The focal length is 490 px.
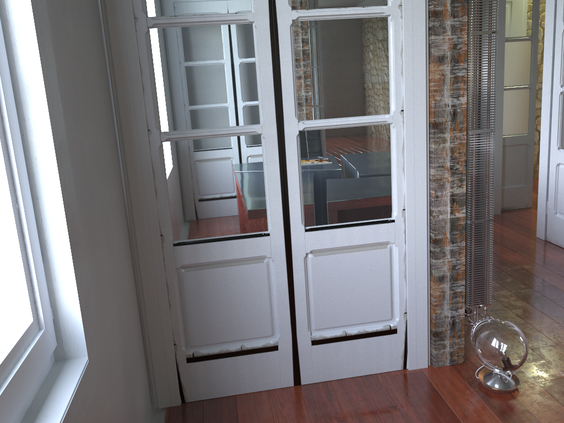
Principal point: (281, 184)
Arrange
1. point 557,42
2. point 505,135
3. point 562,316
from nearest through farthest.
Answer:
1. point 562,316
2. point 557,42
3. point 505,135

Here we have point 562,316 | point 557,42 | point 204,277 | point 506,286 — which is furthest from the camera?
point 557,42

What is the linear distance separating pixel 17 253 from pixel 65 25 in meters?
0.63

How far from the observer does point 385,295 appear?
220 cm

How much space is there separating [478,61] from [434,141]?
366mm

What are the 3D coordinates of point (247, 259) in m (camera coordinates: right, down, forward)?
(-0.15, 0.32, 2.07)

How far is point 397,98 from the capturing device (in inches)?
79.5

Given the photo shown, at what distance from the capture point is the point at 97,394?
4.26 ft

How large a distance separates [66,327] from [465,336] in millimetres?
2020

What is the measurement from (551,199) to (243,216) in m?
2.79

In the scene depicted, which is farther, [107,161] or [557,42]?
[557,42]

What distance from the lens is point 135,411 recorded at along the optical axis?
1767mm

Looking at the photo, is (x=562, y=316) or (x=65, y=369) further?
(x=562, y=316)

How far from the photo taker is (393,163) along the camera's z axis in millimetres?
2081

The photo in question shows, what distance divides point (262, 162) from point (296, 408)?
1.04 meters

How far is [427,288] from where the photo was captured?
7.25 ft

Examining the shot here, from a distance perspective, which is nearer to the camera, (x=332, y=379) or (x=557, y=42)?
(x=332, y=379)

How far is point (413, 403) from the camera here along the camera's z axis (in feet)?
6.67

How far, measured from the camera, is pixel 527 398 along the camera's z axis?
202 cm

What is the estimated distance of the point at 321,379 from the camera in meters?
2.21

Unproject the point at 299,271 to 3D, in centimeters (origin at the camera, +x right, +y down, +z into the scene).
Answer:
(7, 37, 210)

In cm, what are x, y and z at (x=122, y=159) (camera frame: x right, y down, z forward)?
(-62, -10, 190)

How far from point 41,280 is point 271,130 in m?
1.06
